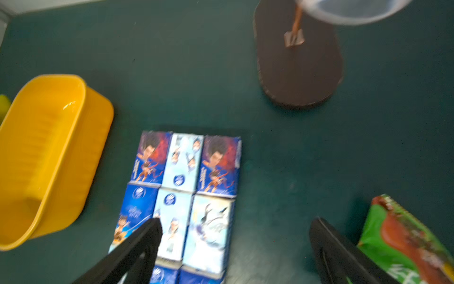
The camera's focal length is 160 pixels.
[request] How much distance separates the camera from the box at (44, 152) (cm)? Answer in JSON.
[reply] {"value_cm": 31.1}
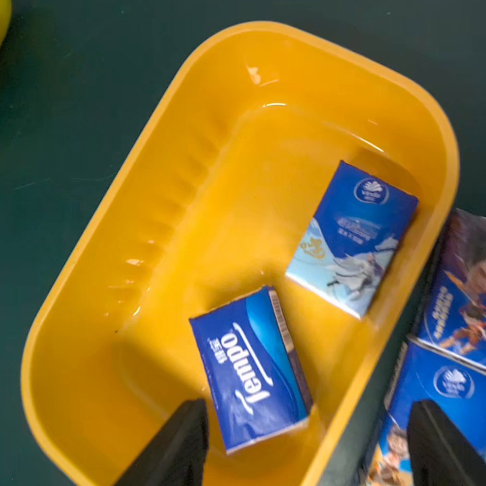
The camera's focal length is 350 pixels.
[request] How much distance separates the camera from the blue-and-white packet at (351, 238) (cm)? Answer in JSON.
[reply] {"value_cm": 20.9}
